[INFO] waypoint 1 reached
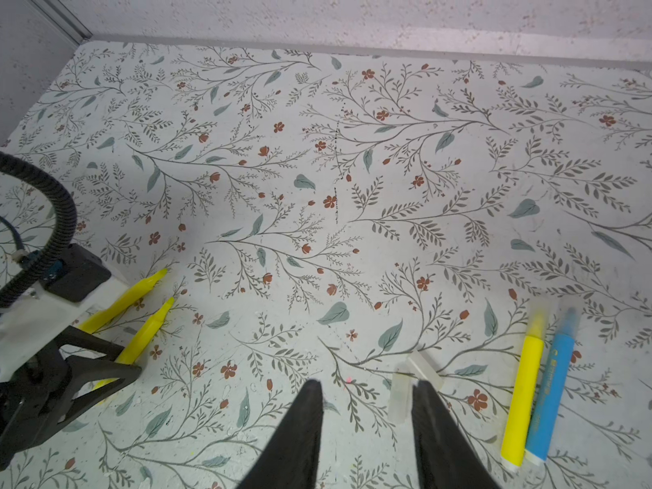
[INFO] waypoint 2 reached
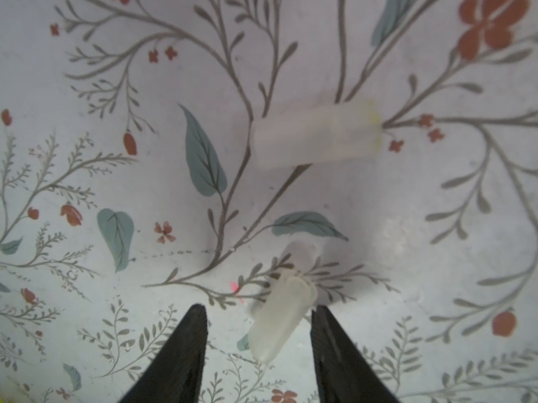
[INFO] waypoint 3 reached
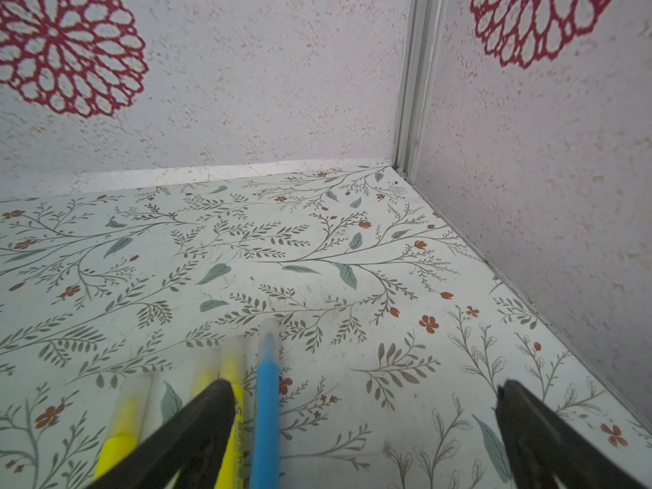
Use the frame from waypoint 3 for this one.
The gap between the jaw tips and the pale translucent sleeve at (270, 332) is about 5.6 inches.
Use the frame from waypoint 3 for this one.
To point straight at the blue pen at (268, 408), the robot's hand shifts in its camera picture down.
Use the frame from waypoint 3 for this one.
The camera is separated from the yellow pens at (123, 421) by 6.5 inches.
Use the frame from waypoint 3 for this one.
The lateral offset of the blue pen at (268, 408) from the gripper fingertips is 2.5 inches to the left.
